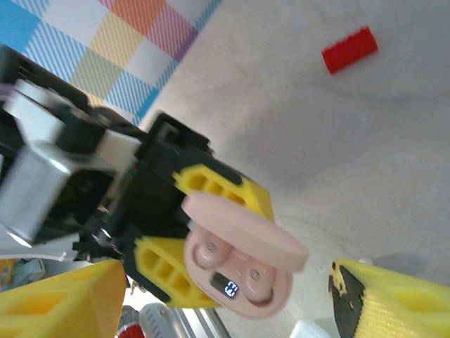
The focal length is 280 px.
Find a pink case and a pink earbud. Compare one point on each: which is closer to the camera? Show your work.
Pink case: pixel (255, 237), depth ~ 10.8 cm
Pink earbud: pixel (211, 253), depth ~ 13.7 cm
Compare the depths: 10.8 < 13.7
Closer to the camera: pink case
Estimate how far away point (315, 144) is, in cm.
38.2
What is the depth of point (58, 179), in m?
0.112
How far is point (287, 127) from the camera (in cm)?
41.7
